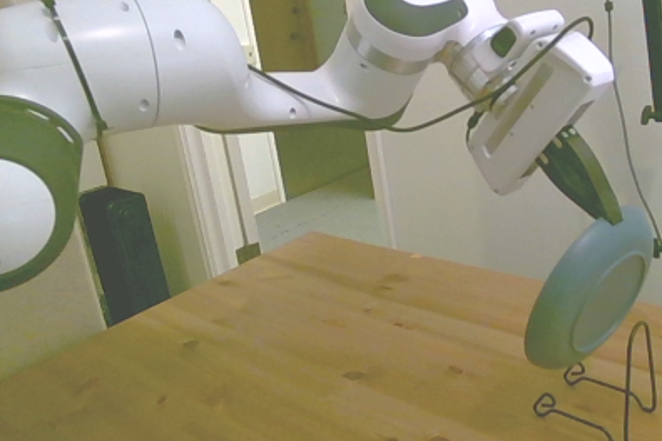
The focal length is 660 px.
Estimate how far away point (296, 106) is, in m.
0.650
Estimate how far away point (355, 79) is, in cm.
66.3
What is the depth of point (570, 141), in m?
0.625
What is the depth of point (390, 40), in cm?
61.5
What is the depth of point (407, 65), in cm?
64.1
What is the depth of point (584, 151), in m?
0.627
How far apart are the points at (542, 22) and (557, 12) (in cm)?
2.9
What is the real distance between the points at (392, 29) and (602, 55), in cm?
19.2
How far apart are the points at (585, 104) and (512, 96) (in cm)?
7.4
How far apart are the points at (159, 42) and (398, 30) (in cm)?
21.8
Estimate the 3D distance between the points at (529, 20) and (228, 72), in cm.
27.4
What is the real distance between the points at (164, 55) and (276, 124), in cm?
17.5
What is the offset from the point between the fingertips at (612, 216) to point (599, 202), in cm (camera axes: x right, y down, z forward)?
-1.4, -1.3, -0.6
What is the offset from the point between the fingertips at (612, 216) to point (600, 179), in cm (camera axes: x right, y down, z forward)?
-1.0, -3.5, 0.3
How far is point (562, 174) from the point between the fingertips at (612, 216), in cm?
6.1
